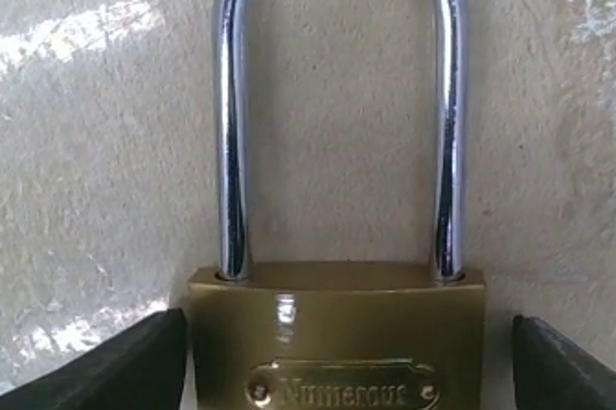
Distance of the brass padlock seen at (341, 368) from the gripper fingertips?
roughly 1.2 centimetres
